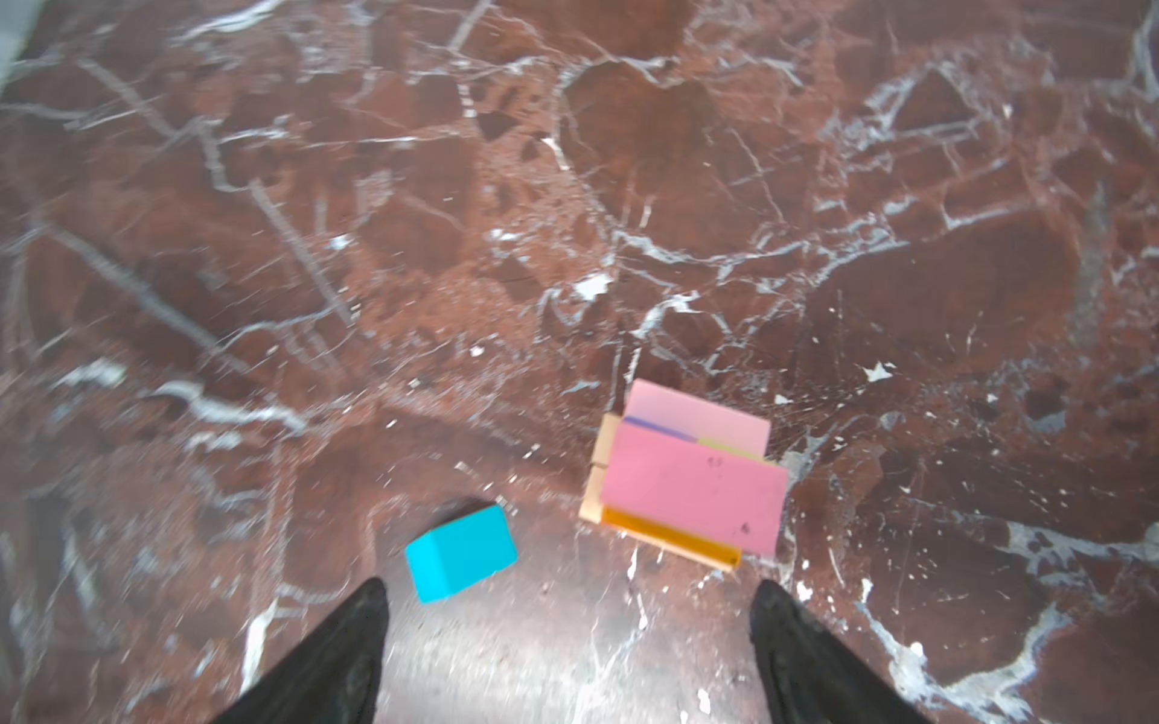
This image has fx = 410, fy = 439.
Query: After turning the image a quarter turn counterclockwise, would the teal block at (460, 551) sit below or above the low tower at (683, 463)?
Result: Below.
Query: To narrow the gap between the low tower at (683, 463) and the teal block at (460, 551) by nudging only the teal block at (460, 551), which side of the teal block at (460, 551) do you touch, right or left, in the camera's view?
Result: Left.
